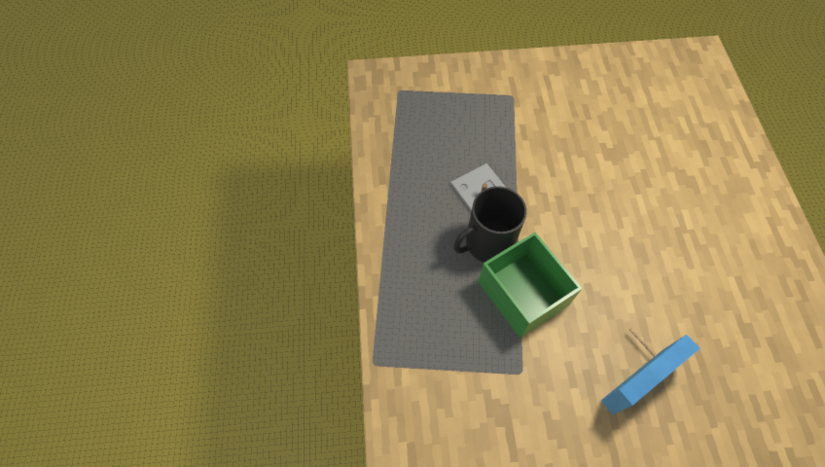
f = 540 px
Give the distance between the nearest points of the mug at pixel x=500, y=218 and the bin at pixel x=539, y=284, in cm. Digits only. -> 0.8
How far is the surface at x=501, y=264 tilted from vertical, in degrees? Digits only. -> 1
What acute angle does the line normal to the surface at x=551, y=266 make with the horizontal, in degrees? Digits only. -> 0
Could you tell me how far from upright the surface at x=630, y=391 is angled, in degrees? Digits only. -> 90
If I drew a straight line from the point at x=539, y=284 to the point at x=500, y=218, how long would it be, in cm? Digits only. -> 13.2
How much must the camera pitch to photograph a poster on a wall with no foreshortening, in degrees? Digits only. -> 63
